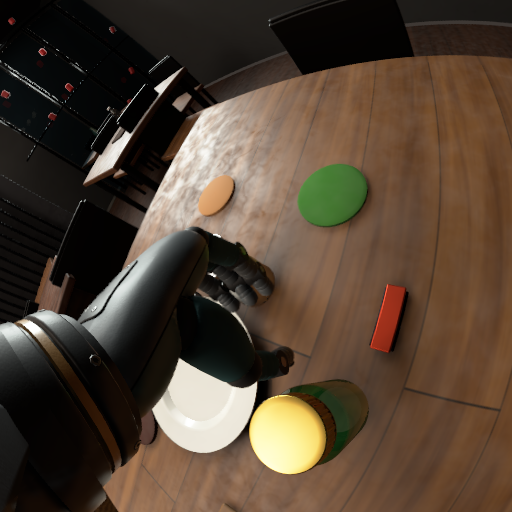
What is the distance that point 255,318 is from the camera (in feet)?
1.19

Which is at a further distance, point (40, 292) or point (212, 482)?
point (40, 292)

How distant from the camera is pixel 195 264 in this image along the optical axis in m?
0.12

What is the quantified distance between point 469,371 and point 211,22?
141.02 inches

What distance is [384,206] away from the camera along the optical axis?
31.0 cm

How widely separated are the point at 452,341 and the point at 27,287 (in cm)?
283.7

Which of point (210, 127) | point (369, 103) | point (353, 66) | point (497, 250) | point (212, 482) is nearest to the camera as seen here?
point (497, 250)

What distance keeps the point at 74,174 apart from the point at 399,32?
407.7 centimetres

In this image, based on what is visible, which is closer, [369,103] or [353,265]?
[353,265]

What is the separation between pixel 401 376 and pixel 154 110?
73.63 inches

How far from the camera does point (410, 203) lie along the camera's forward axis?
0.29 meters

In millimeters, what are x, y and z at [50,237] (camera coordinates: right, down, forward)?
(-1924, -173, 1868)

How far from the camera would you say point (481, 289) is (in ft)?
0.67

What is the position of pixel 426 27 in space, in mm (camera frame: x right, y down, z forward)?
(1527, -2046, 1272)

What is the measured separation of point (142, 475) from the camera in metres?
0.36

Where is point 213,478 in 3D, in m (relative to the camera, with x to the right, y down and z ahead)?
(-0.065, 0.343, 0.288)

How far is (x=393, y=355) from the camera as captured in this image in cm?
24.0

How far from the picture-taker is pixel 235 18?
203.4 centimetres

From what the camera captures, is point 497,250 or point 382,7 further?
point 382,7

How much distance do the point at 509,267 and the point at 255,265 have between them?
0.928 feet

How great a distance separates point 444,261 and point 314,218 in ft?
0.62

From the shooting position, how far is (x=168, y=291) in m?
0.09

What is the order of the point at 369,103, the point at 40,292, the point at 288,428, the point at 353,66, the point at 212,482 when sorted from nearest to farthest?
the point at 288,428 < the point at 212,482 < the point at 369,103 < the point at 353,66 < the point at 40,292
